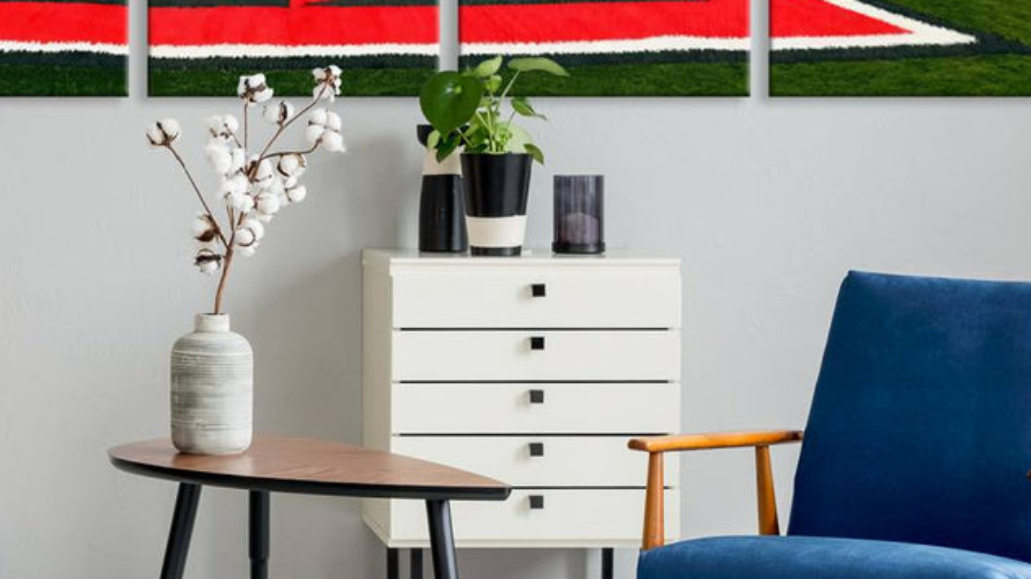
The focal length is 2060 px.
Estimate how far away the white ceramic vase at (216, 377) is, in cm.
350.0
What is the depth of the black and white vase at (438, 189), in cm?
501.2
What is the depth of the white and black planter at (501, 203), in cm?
492.6
